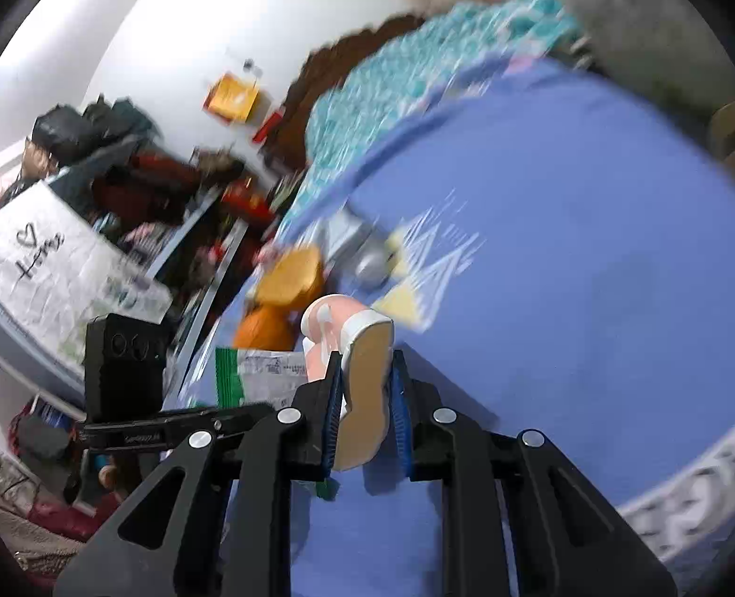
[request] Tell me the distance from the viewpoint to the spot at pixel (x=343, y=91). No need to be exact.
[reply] Roughly 5 ft.
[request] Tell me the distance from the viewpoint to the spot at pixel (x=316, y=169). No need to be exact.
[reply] Roughly 4 ft.
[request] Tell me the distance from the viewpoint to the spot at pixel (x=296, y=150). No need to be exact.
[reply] Roughly 7 ft.
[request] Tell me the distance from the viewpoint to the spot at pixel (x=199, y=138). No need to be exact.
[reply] Roughly 6 ft.
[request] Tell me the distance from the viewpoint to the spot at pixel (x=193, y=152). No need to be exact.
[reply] Roughly 6 ft.
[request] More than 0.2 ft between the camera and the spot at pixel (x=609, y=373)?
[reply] Yes
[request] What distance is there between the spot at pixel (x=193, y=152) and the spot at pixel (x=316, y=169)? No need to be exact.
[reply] Best guess: 6 ft.
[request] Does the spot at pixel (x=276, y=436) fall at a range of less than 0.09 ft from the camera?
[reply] No
